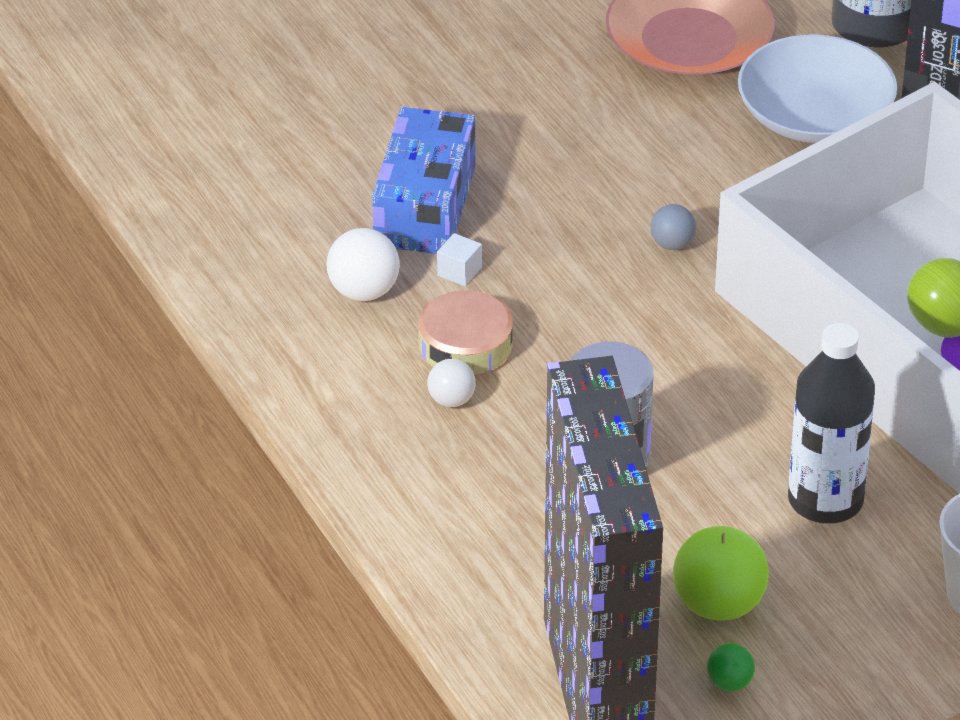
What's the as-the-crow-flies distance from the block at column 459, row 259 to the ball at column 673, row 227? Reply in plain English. roughly 20 cm
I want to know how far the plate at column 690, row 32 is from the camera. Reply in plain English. Maybe 361 cm.
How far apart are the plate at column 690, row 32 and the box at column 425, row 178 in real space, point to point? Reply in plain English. Around 40 cm.
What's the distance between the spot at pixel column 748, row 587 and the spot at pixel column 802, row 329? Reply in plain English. Around 33 cm.
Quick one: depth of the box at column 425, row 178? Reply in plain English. Approximately 335 cm.
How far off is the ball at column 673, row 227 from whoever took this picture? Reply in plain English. 335 cm, roughly.
